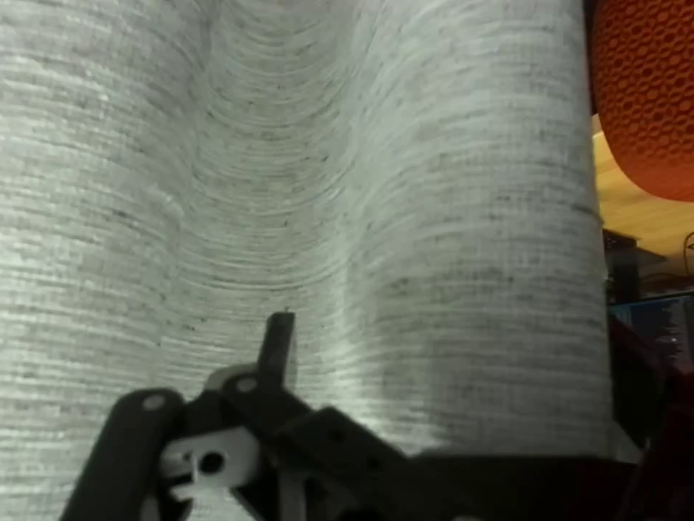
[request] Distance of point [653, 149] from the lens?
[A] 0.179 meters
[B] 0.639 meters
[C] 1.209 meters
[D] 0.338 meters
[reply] B
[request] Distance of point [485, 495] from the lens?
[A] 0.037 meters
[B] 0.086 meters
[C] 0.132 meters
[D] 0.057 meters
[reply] B
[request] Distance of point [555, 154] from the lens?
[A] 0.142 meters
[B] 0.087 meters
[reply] A
